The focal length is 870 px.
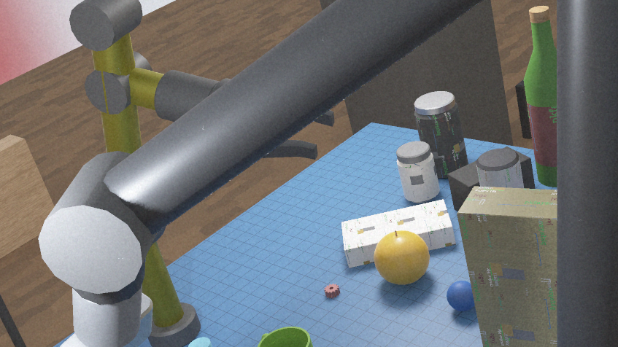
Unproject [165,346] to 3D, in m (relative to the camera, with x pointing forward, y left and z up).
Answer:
(1.307, 0.216, -0.261)

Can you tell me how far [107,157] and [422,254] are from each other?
0.66 m

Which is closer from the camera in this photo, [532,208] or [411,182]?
[532,208]

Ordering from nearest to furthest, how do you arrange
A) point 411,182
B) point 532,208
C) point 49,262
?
point 49,262
point 532,208
point 411,182

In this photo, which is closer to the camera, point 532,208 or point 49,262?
point 49,262

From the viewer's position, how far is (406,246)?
1.28 metres

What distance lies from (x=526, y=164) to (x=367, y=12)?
86.8cm

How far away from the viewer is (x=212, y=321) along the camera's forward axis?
1.36m

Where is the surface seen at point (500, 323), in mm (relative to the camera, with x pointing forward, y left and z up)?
(1000, -221, -173)

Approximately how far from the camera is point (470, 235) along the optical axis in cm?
95.4

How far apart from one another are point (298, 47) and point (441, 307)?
70.5 centimetres

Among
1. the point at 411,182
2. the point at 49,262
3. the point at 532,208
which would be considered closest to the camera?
the point at 49,262

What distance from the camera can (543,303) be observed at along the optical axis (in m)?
0.95

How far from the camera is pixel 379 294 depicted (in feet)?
4.30

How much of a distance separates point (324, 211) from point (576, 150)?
36.22 inches

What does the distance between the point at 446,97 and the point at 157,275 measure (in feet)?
1.96

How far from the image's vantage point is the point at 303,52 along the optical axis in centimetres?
62.8

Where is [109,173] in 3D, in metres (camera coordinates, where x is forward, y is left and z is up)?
(0.691, 0.158, 0.000)

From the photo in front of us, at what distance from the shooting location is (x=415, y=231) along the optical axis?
54.00 inches

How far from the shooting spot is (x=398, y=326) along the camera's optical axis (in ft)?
4.04

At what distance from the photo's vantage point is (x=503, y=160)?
132.3cm

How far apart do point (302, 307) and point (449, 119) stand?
0.43 m
